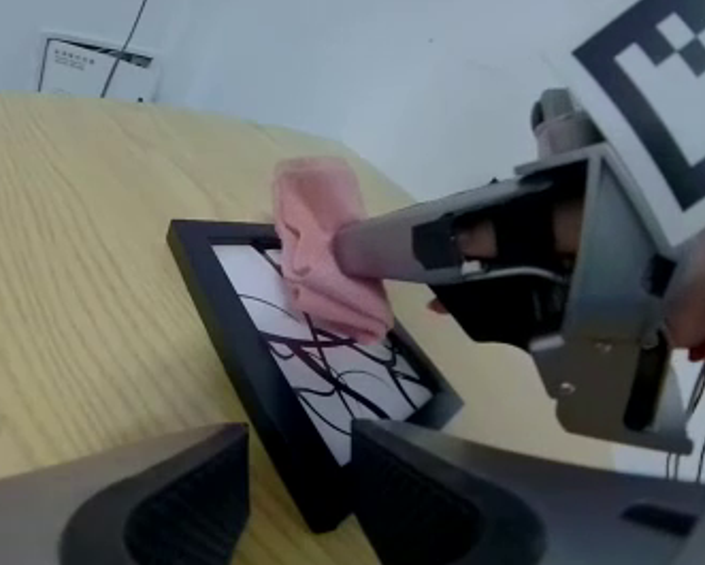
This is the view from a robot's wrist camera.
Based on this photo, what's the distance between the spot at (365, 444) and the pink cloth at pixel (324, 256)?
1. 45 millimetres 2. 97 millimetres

2.

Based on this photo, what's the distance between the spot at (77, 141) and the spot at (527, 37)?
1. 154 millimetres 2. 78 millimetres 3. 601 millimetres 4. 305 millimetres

3.

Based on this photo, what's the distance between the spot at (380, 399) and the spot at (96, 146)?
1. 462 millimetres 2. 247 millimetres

2.

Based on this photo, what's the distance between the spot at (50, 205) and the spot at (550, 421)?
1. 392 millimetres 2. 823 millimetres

1.

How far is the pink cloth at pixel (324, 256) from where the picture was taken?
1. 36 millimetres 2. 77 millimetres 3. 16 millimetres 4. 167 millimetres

4.

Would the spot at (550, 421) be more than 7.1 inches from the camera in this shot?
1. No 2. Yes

2.

